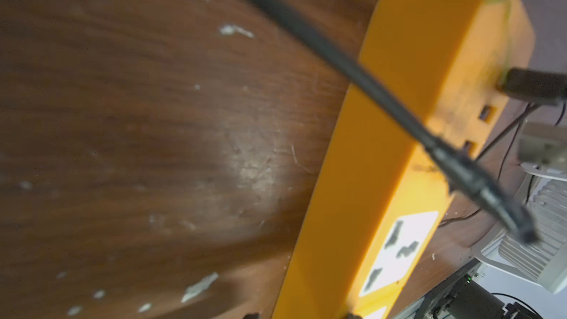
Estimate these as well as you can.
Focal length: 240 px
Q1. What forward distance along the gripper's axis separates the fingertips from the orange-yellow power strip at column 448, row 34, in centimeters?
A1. 1.1 cm

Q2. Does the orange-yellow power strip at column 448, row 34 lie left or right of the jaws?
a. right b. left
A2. a

